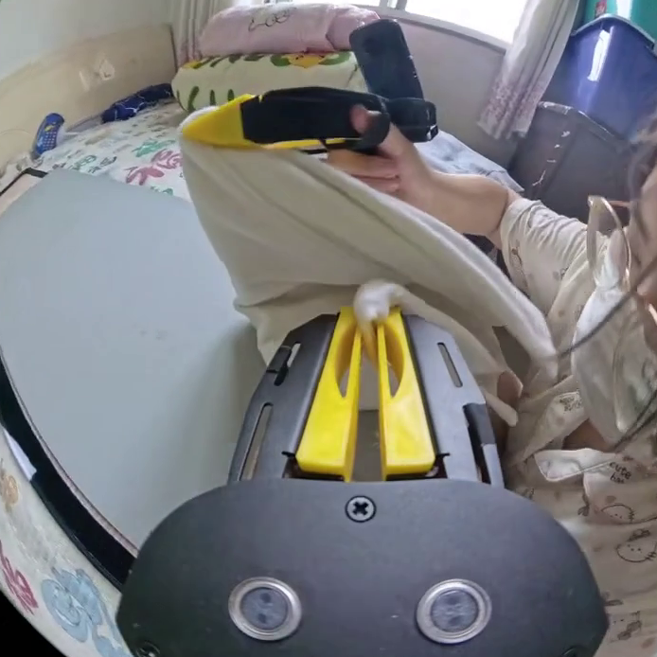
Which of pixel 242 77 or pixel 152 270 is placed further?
pixel 242 77

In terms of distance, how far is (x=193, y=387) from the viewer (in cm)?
44.2

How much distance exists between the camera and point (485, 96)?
1156mm

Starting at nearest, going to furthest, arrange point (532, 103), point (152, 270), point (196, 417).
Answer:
1. point (196, 417)
2. point (152, 270)
3. point (532, 103)

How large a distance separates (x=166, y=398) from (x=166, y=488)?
0.507 feet

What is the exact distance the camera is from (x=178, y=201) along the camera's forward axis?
0.743 metres

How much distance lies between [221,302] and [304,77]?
123.9 centimetres

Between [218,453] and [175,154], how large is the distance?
4.130 ft

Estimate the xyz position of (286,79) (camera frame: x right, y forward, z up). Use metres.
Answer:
(-0.271, 0.984, 1.251)

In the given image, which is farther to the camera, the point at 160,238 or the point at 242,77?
the point at 242,77

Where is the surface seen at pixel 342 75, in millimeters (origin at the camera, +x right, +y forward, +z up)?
(17, 892, 1174)

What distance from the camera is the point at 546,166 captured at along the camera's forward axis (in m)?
0.767

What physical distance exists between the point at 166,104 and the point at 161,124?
0.833 metres

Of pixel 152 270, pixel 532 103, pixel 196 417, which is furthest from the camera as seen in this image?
pixel 532 103

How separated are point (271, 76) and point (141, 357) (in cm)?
147.0

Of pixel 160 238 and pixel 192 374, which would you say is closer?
pixel 192 374

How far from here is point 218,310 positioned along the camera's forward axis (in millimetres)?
534

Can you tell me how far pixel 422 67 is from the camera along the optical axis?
1.210 meters

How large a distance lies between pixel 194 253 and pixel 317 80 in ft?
3.529

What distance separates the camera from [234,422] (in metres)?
0.419

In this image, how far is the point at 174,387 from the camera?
0.437 metres

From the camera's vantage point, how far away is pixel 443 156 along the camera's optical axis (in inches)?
28.87

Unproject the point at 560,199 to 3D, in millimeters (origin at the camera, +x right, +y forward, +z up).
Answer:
(1031, 799, 567)
